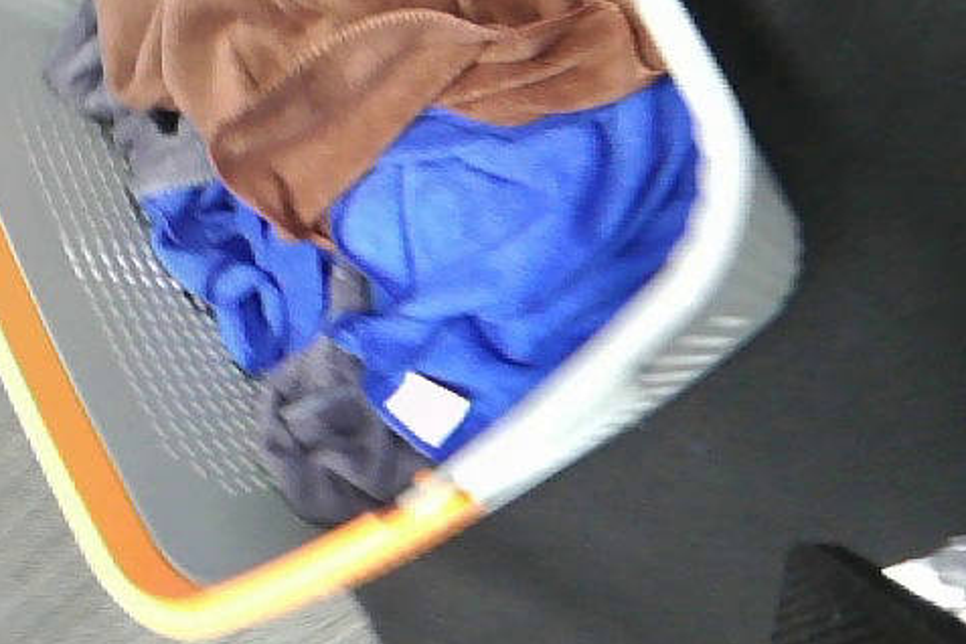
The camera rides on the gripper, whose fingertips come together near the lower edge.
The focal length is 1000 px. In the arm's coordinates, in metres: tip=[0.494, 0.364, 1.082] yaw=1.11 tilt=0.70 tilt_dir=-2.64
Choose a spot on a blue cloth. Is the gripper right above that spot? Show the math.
Blue cloth: pixel (525, 242)
Spot straight below the gripper: (844, 452)
Offset right in the image ≈ -0.105 m
Offset up in the image ≈ 0.083 m
Image right, in the arm's axes = (cos(yaw), sin(yaw)) = (cos(1.11), sin(1.11)) = (0.445, 0.896)
Image up, in the arm's axes = (-sin(yaw), cos(yaw)) = (-0.896, 0.445)
Move = offset right * image right + offset up * image up = -0.105 * (0.445, 0.896) + 0.083 * (-0.896, 0.445) = (-0.121, -0.057) m
Goal = tip + move = (0.494, 0.364) + (-0.121, -0.057) = (0.373, 0.307) m
Length of the move = sqrt((-0.121)^2 + (-0.057)^2) = 0.134 m
Lined up (within 0.02 m)? 0.134 >= 0.02, so no
